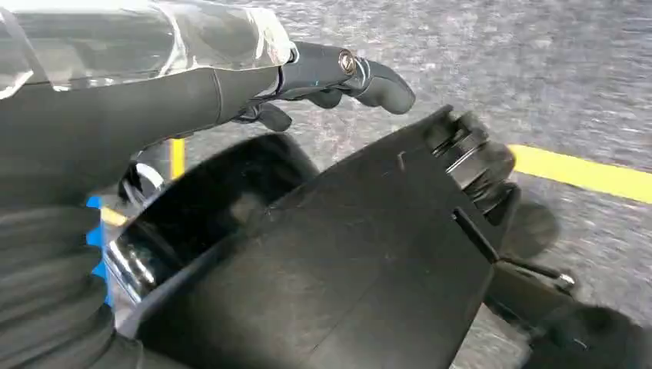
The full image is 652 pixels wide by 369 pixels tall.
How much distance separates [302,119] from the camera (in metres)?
0.54

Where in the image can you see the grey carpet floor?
(538, 68)
